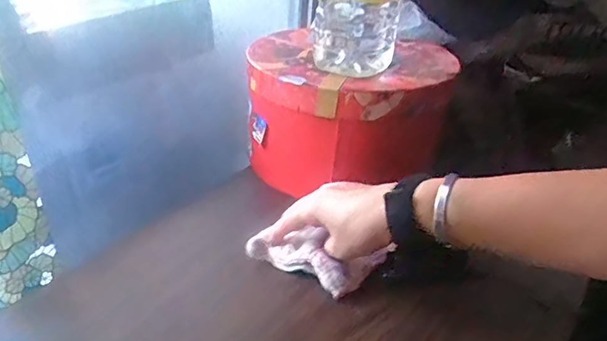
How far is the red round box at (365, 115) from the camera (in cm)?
65.6
